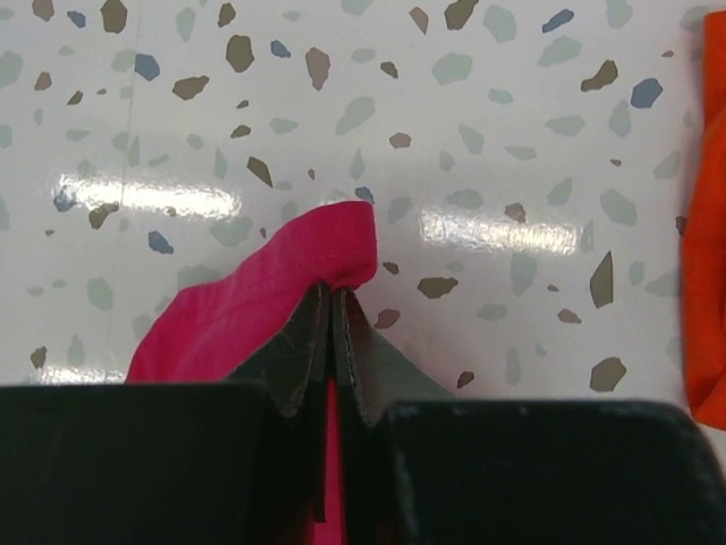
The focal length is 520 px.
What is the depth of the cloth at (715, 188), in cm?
23.2
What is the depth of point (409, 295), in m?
0.258
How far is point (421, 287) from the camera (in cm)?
25.7
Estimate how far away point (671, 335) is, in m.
0.246
